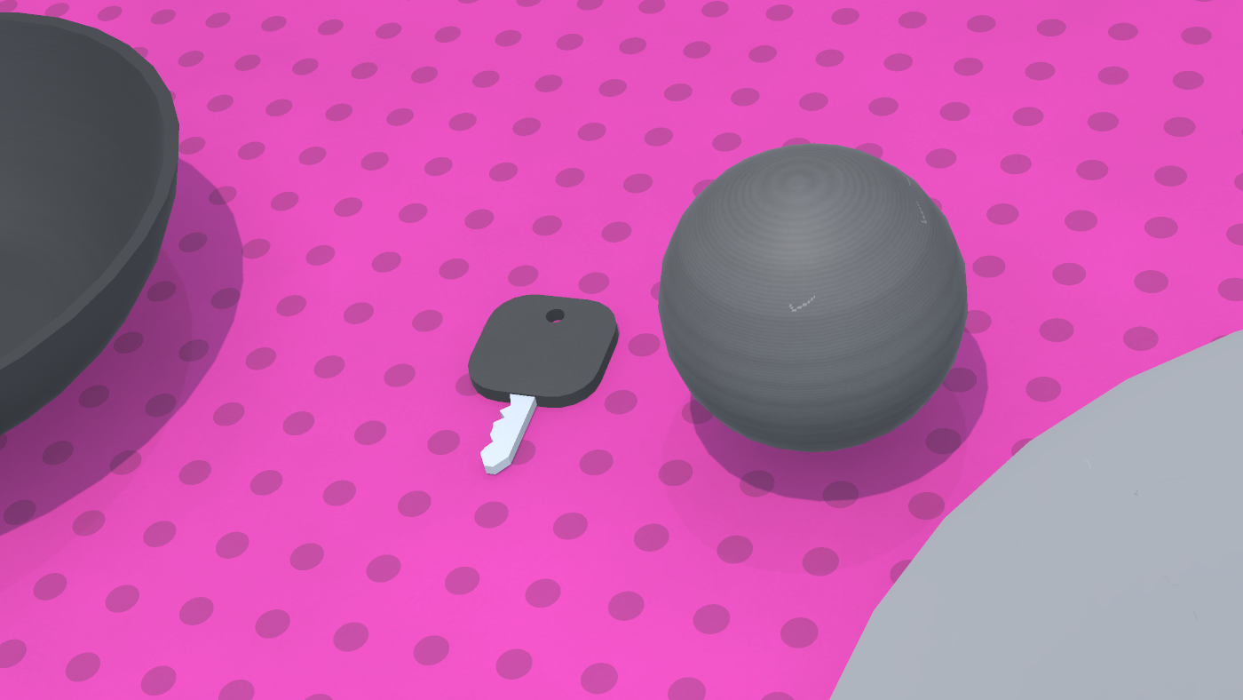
**Question:** How much distance separates the camera from the key at (538,362)?
**Answer:** In this image, the depth of the key at (538,362) is roughly 409 mm.

**Question:** Is the spot at pixel (24,50) nearer to the camera than the spot at pixel (318,619), or the other way round?
**Answer:** In the depth comparison of the spot at pixel (318,619) and the spot at pixel (24,50), the closer one is the spot at pixel (318,619).

**Question:** What depth would a depth sensor at the camera report for the ball at (812,298)?
**Answer:** The range from the camera to the ball at (812,298) is 345 mm.

